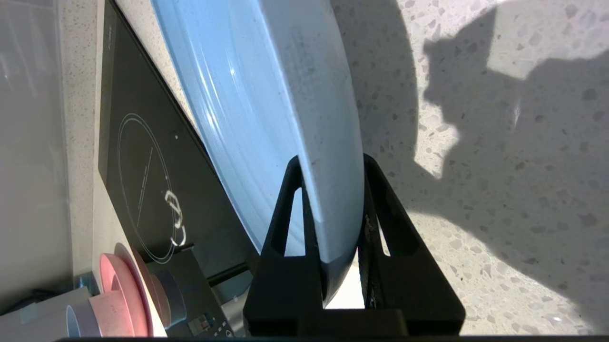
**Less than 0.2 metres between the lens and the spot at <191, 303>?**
No.

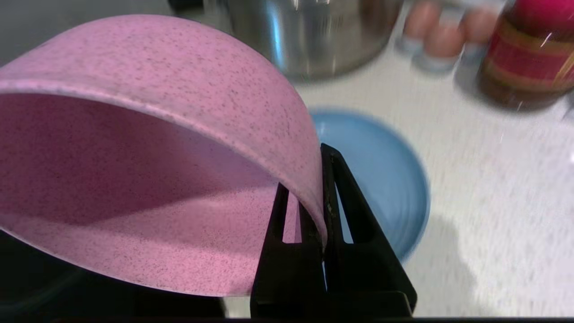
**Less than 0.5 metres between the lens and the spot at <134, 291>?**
Yes.

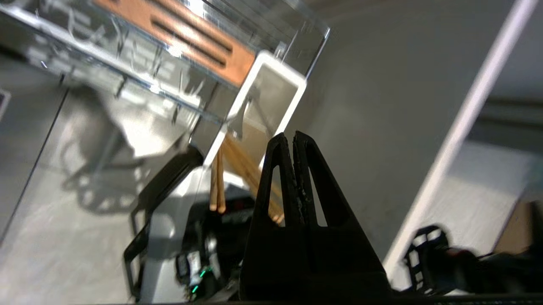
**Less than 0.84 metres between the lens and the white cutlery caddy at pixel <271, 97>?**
Yes.

